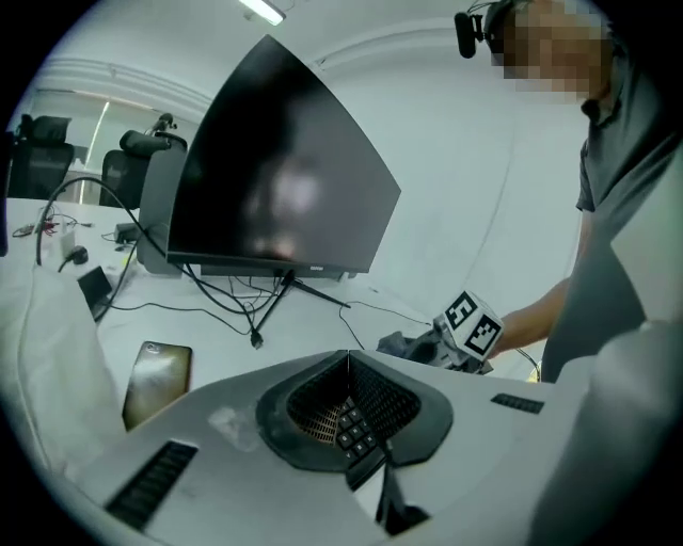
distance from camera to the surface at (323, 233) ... 36.7 centimeters
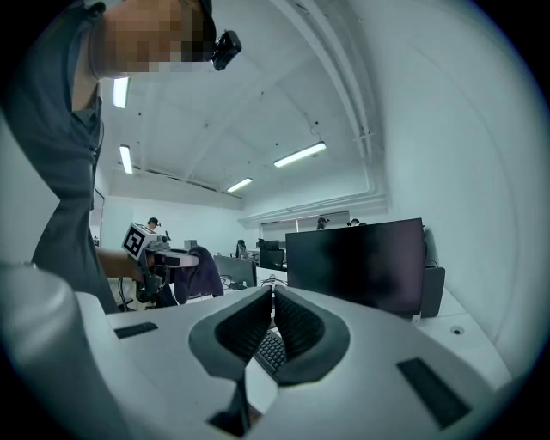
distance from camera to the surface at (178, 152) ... 258.1 centimeters
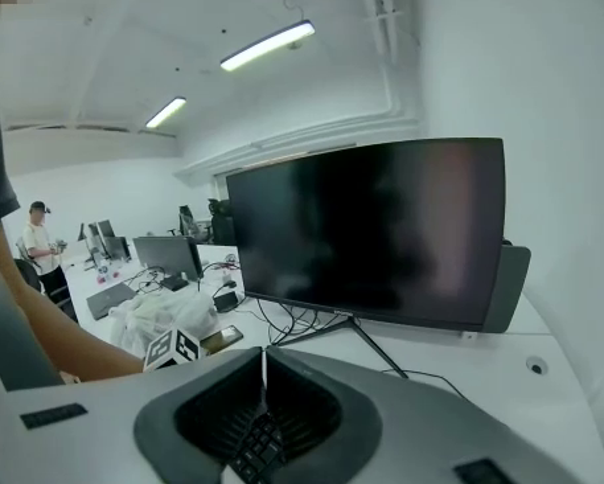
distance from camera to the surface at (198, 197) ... 437.7 centimeters
